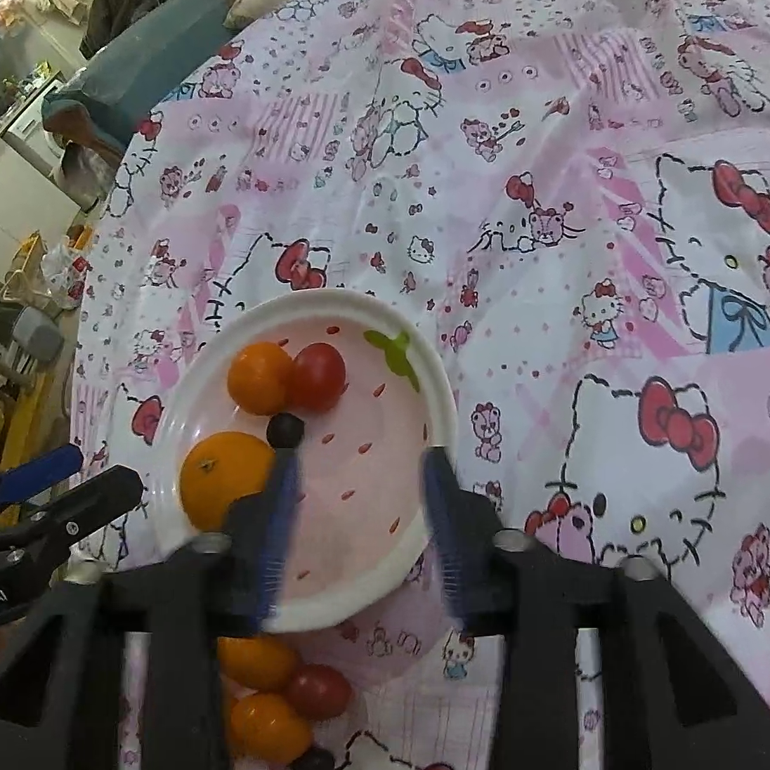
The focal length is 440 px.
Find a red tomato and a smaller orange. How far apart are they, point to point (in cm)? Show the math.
Red tomato: at (316, 386), depth ≈ 23.8 cm
Smaller orange: at (258, 376), depth ≈ 24.4 cm
Gap across the image ≈ 3.5 cm
Depth gap = 24.4 - 23.8 = 0.6 cm
Distance = √(gap across the image² + depth gap²) = √(3.5² + 0.6²) = 3.6 cm
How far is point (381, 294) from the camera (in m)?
0.269
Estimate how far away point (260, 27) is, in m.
0.434
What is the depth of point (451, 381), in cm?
22.0
